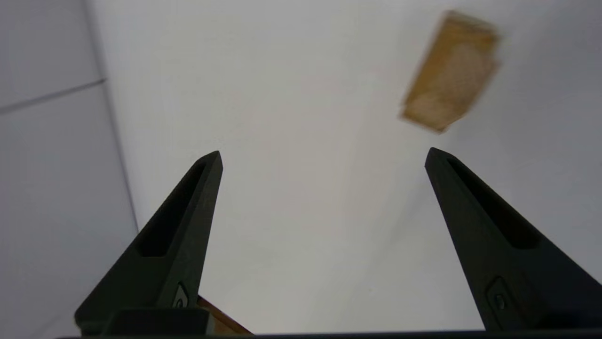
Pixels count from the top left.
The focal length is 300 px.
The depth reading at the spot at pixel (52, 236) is 0.459 m.
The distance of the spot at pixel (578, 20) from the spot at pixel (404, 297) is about 0.292 m.
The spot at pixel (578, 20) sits 0.168 m from the camera.
